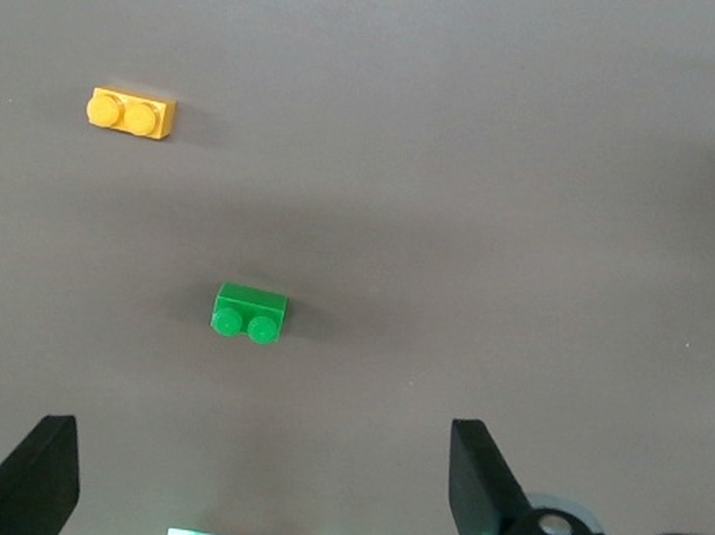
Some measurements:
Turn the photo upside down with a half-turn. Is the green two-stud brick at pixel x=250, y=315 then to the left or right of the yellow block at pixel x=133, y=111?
left
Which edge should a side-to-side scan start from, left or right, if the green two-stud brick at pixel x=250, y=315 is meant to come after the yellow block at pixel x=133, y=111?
left
